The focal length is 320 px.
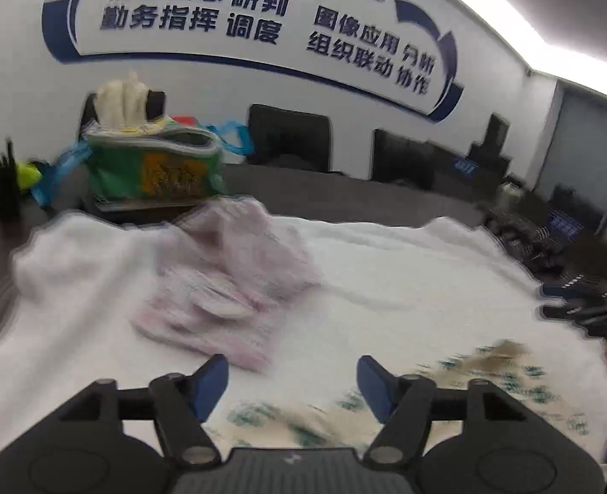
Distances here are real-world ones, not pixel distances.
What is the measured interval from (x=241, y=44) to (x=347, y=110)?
1110mm

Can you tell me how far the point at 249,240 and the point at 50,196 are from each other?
0.493 m

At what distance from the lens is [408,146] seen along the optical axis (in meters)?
1.776

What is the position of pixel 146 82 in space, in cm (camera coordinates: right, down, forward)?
(-113.8, -126.5, 194.7)

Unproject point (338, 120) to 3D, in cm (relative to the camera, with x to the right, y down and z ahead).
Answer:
(31.3, -114.6, 272.2)

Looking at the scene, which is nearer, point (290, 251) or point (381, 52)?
point (290, 251)

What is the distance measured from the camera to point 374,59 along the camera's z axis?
2.537 metres

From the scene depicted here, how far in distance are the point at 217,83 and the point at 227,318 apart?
2.377 m

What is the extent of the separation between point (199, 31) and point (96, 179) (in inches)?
82.03

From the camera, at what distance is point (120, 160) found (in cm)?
51.6

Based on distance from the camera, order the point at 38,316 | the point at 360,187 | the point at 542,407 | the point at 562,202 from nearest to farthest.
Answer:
1. the point at 38,316
2. the point at 542,407
3. the point at 360,187
4. the point at 562,202

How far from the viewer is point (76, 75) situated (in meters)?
1.662

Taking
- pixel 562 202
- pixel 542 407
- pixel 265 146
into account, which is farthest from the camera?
pixel 562 202

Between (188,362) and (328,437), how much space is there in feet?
0.490

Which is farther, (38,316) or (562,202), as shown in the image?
(562,202)

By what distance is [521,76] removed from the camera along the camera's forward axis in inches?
123.21

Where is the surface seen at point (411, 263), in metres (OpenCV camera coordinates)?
(0.211, 0.028, 0.597)

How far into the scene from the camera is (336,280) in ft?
1.557

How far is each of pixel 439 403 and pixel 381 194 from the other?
1.017 meters

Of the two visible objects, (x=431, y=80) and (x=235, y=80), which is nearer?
(x=235, y=80)

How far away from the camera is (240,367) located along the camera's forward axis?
289 mm

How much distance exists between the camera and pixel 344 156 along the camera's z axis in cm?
291.1

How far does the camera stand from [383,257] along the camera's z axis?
58.7cm
